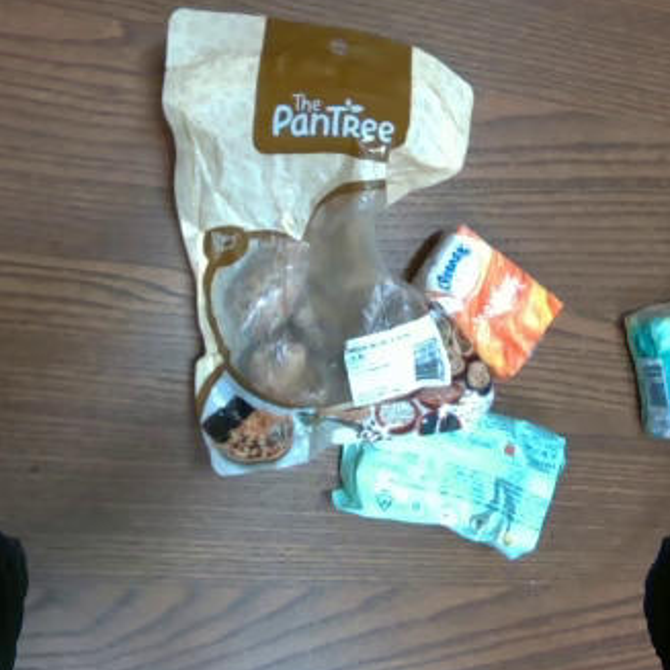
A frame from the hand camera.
Which edge of the photo, left or right, is the light-green packet seen at (464, 480) nearer to? Answer: right
In pixel coordinates where y counts downward from the top row, which of the orange packet seen at (500, 306) or the light-green packet seen at (464, 480) has the smaller y value? Answer: the orange packet
